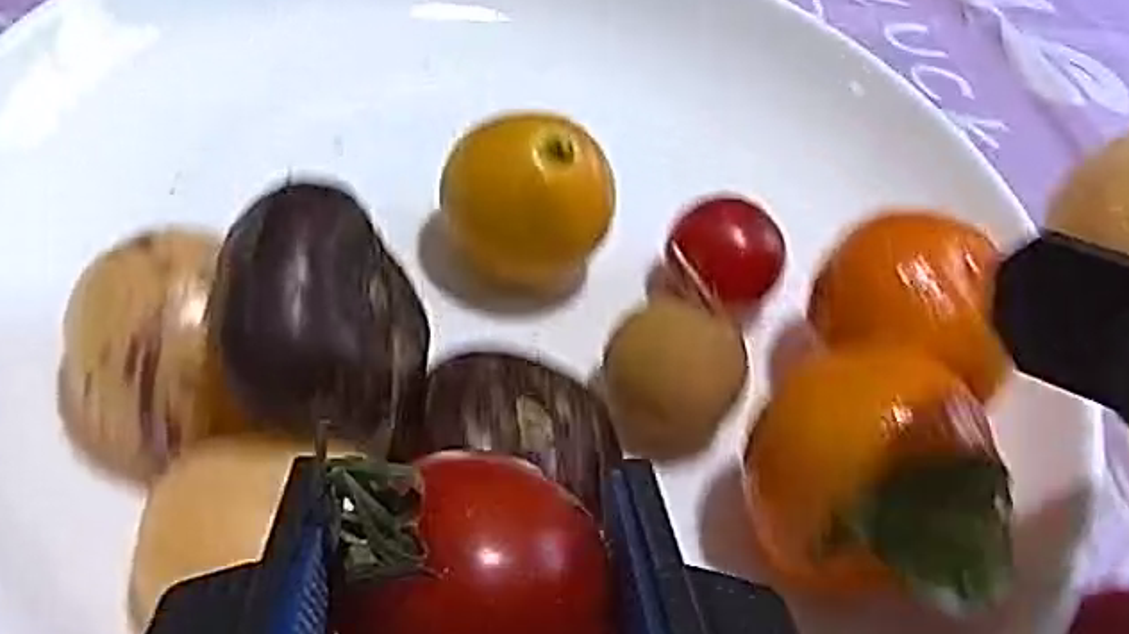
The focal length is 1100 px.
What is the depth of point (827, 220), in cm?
27.0
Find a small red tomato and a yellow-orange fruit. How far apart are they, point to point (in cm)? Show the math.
Small red tomato: pixel (722, 250), depth ≈ 22.8 cm
Yellow-orange fruit: pixel (524, 197), depth ≈ 22.0 cm
Gap across the image ≈ 4.4 cm
Depth gap = 22.8 - 22.0 = 0.8 cm
Straight-line distance = √(gap across the image² + depth gap²) = √(4.4² + 0.8²) = 4.5 cm
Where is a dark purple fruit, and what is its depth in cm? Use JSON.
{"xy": [322, 315], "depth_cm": 16.7}
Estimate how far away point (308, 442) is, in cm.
16.9
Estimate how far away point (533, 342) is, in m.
0.232
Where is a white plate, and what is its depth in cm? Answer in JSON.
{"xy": [292, 11], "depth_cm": 28.3}
